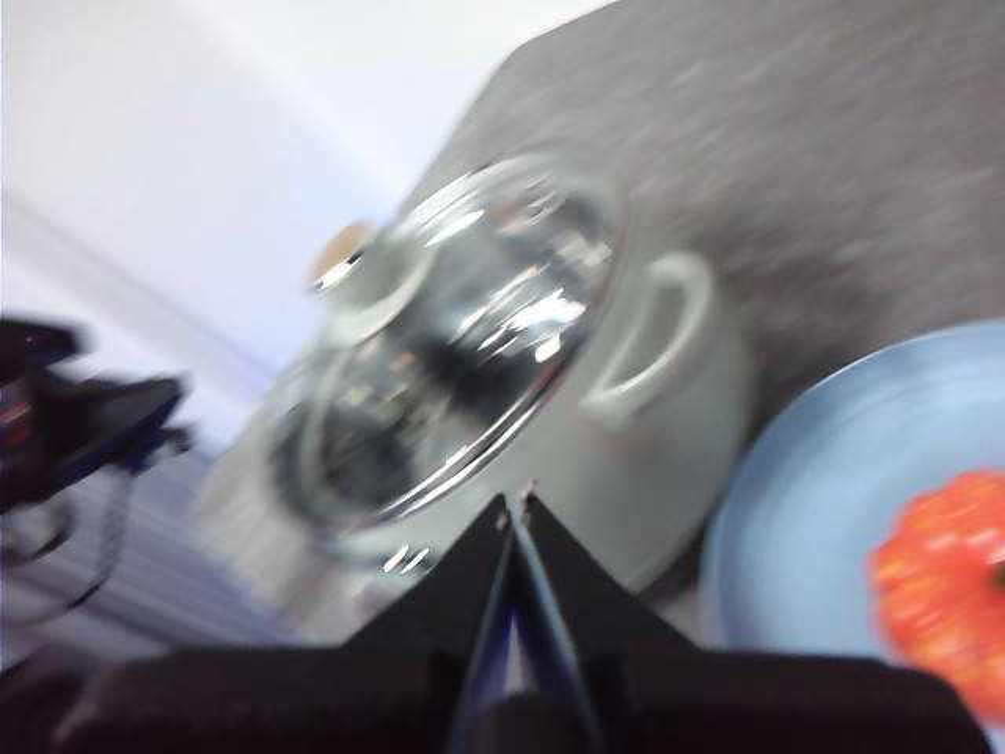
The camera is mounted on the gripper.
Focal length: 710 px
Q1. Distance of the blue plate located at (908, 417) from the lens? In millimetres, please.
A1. 307 millimetres

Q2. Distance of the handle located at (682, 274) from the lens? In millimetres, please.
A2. 280 millimetres

